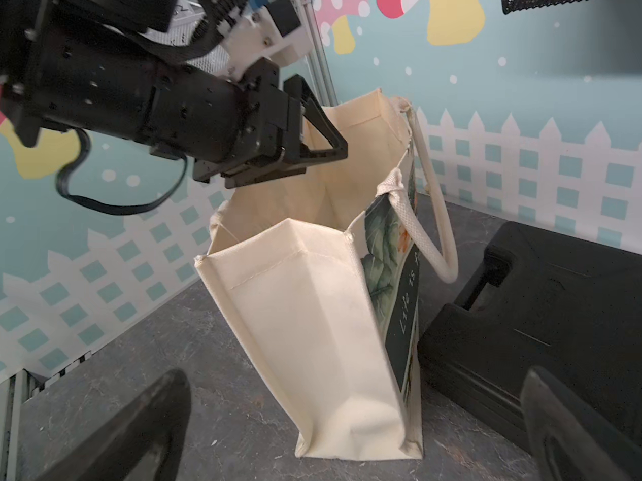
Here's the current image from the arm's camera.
Operator: To blur out the white handle located at (424, 241) for privacy, which half of the image can stay sharp, right or left?
Robot: left
Operator: To measure how far the white handle located at (424, 241) is from the gripper, holding the tape's zero end at the white handle located at (424, 241), which way would the tape run as seen from the camera, right or left?
Robot: left
